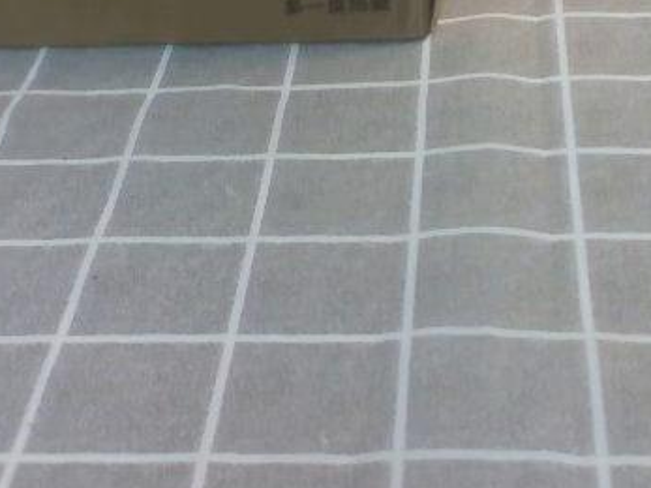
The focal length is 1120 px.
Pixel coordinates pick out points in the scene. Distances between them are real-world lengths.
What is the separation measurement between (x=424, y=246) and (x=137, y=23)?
15.1cm

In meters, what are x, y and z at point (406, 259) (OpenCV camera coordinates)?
(0.023, 0.005, 0.322)

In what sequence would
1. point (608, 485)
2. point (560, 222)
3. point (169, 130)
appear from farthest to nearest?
point (169, 130)
point (560, 222)
point (608, 485)

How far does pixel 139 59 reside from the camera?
16.22 inches

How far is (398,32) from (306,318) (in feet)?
0.451

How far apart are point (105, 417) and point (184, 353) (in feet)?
0.088

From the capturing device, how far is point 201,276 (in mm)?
326

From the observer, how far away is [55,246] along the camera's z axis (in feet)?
1.122

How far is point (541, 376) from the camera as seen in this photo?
287 millimetres

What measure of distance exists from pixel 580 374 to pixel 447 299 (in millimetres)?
43

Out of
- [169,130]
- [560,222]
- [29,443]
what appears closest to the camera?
[29,443]

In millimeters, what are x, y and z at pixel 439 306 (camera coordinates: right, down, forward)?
(31, 17, 307)

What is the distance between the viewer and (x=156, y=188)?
1.172 feet

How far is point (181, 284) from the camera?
0.325 m

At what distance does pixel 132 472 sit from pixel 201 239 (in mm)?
82

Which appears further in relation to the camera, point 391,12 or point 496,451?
point 391,12

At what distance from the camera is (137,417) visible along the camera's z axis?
0.291 m

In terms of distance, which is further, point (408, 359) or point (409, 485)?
point (408, 359)

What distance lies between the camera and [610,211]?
329mm

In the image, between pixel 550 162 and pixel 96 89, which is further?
pixel 96 89

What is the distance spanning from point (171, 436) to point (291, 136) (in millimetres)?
122

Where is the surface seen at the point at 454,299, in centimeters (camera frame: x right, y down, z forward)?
(3.6, 1.5, 30.9)

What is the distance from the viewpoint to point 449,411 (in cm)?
28.2
